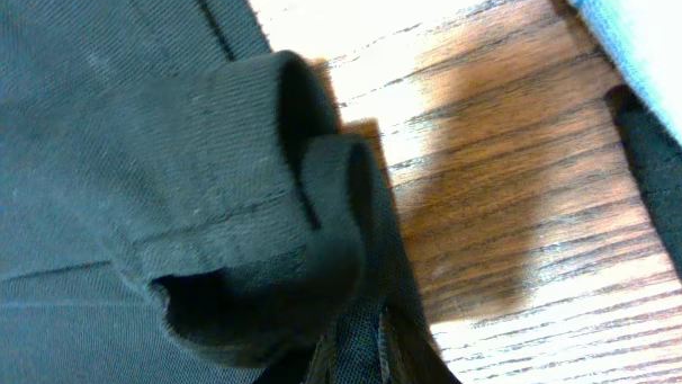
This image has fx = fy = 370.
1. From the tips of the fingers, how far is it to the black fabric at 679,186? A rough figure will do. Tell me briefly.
The gap is 3 inches.
